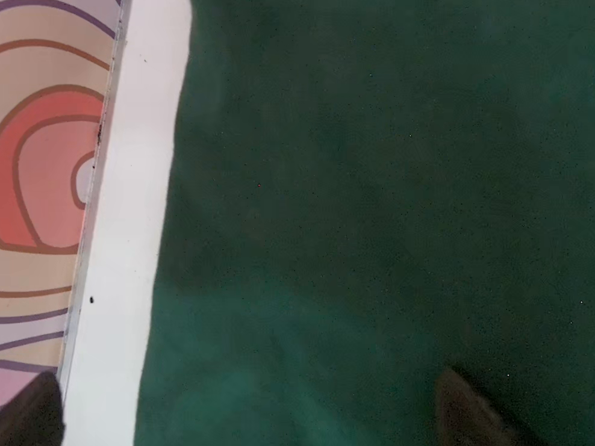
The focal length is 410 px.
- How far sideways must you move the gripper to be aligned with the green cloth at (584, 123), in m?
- 0.072 metres right to line up with the green cloth at (584, 123).
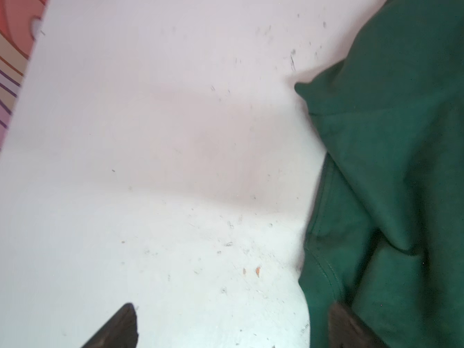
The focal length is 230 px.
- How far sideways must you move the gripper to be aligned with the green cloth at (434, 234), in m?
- 0.153 metres right to line up with the green cloth at (434, 234).
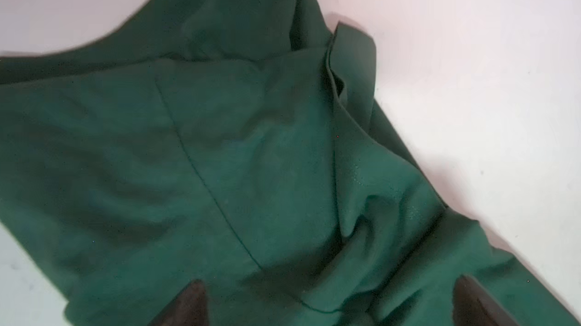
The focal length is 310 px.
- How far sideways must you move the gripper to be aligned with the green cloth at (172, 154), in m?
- 0.093 metres left to line up with the green cloth at (172, 154).
